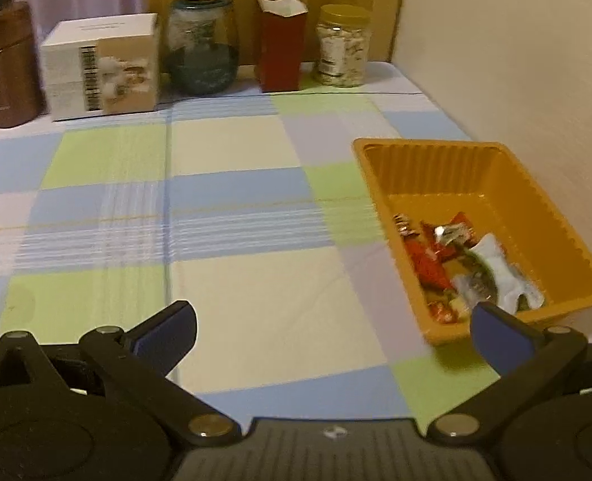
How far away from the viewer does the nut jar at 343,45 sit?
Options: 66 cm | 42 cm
66 cm

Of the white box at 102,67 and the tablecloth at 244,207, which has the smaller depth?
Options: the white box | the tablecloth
the tablecloth

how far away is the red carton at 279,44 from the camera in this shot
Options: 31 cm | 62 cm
62 cm

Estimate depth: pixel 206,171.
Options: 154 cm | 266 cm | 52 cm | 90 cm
52 cm

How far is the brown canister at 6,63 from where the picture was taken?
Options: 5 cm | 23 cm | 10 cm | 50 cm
50 cm

